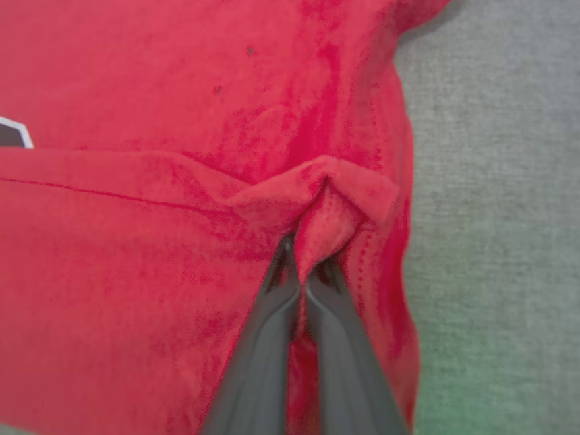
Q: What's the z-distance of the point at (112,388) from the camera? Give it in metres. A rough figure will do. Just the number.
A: 0.10
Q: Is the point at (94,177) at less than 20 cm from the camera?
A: yes
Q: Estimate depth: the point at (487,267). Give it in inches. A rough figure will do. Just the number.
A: 4
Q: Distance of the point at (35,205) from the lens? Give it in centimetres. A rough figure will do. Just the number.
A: 11
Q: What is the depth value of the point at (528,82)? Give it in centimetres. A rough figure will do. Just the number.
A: 11
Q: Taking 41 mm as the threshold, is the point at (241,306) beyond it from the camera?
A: yes
